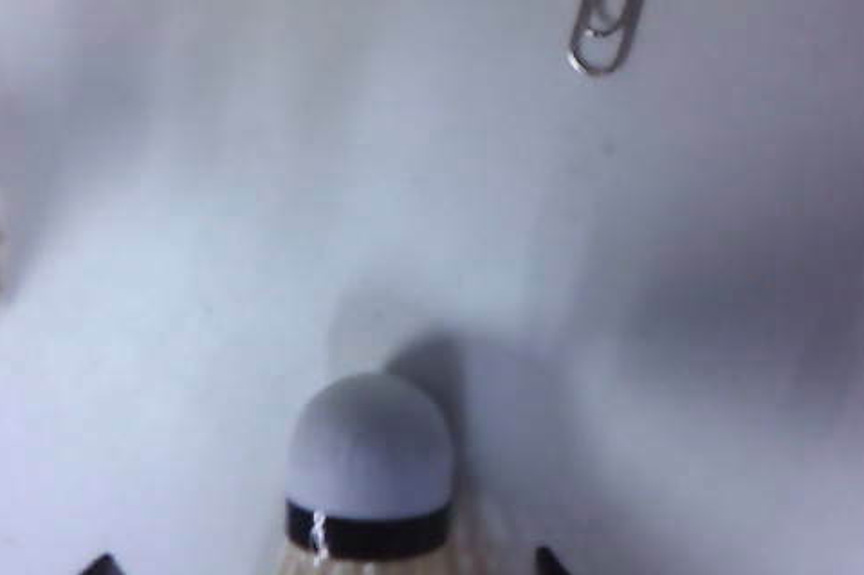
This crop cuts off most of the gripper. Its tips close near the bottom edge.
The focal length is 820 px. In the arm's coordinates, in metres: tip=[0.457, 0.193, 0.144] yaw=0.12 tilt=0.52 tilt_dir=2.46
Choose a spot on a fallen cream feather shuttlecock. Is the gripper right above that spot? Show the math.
Fallen cream feather shuttlecock: at (367, 536)
Spot straight below the gripper: (442, 442)
Gap right in the image ≈ -0.007 m
Gap up in the image ≈ -0.011 m
Image right, in the arm's axes = (cos(yaw), sin(yaw)) = (cos(0.12), sin(0.12)) = (0.993, 0.120)
Image up, in the arm's axes = (-sin(yaw), cos(yaw)) = (-0.120, 0.993)
Move = gap right × image right + gap up × image up = -0.007 × (0.993, 0.120) + (-0.011) × (-0.120, 0.993) = (-0.006, -0.012) m
Target = tip + move = (0.457, 0.193) + (-0.006, -0.012) = (0.451, 0.181) m
Length of the move = √((-0.006)² + (-0.012)²) = 0.013 m
Lined up (within 0.02 m)? 0.013 < 0.02, so yes
